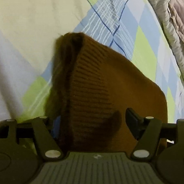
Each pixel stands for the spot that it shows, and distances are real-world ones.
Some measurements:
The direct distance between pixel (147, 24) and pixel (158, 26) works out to 148 mm.
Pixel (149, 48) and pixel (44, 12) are 367 mm apart.
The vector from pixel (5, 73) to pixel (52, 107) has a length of 57 mm.
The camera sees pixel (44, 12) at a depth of 152 mm.
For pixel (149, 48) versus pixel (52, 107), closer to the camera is pixel (52, 107).
